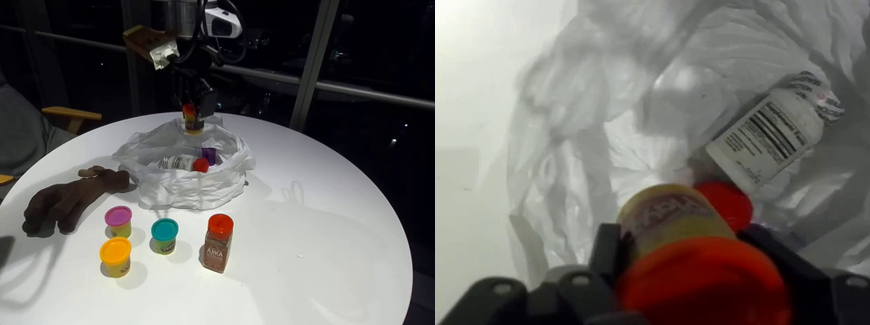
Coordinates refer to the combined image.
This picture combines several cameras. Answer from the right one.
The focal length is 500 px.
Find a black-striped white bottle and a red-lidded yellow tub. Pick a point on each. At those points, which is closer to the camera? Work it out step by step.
Black-striped white bottle: at (769, 135), depth ≈ 32.4 cm
Red-lidded yellow tub: at (699, 277), depth ≈ 12.8 cm
Depths: 12.8 < 32.4
Closer to the camera: red-lidded yellow tub
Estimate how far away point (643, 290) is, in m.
0.129
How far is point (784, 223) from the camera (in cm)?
39.7
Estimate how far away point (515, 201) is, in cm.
37.8
